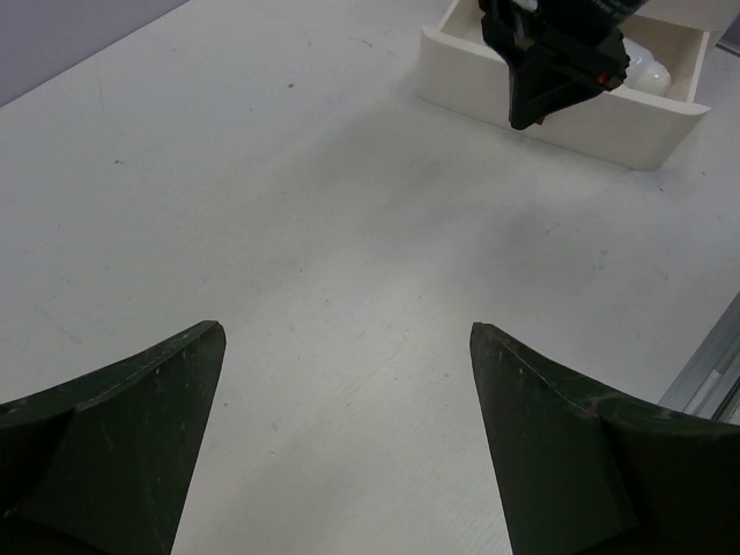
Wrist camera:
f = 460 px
How far off are the gripper fingertips from the tray at pixel (578,123)? Use inches. Number only.
=> 15.6
